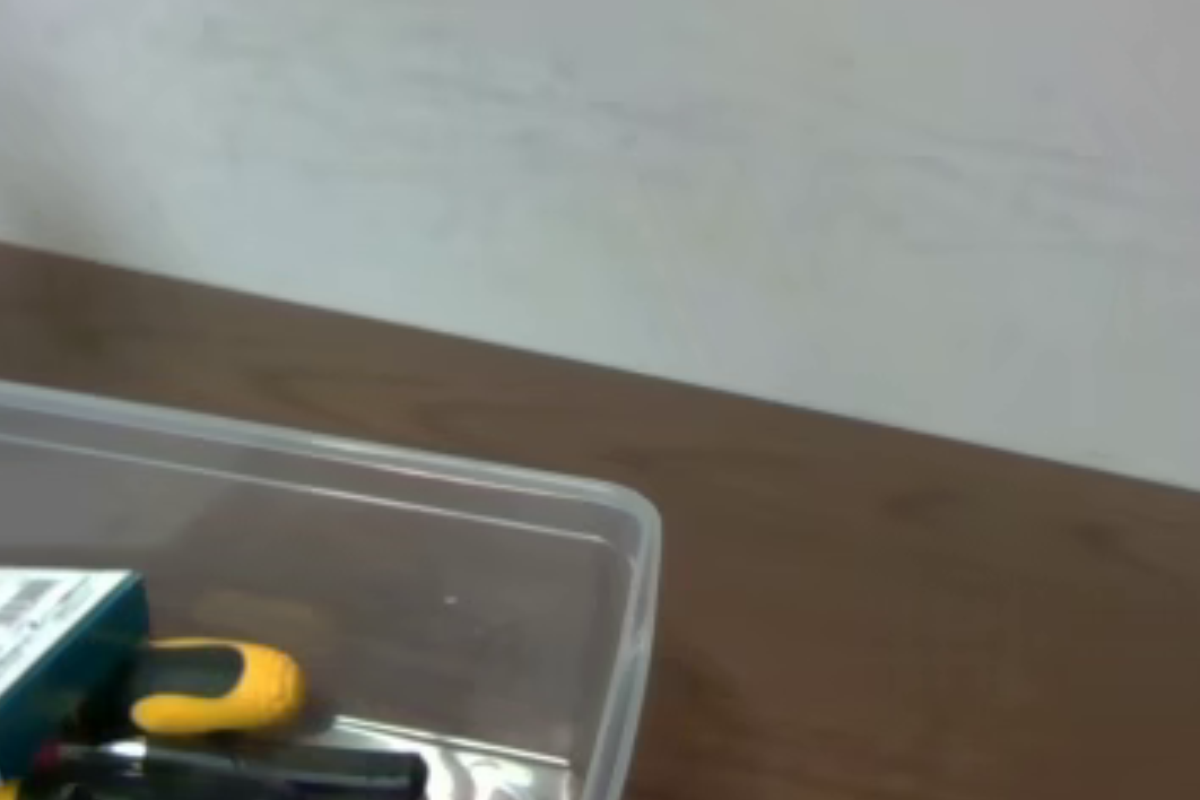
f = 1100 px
Q1. Depth to the screwdriver seen at [205, 683], please. Give it in cm.
A1. around 32.5 centimetres

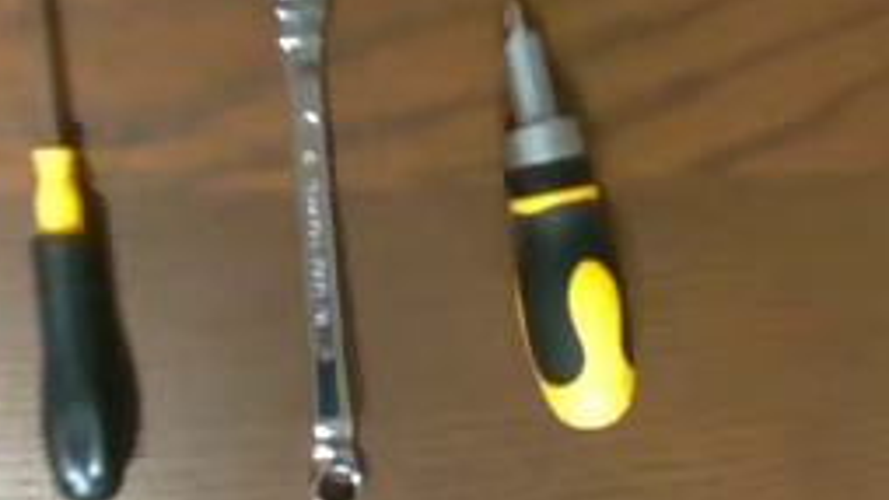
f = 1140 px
Q2. Depth to the screwdriver seen at [572, 309], please. Give it in cm.
A2. around 30.6 centimetres

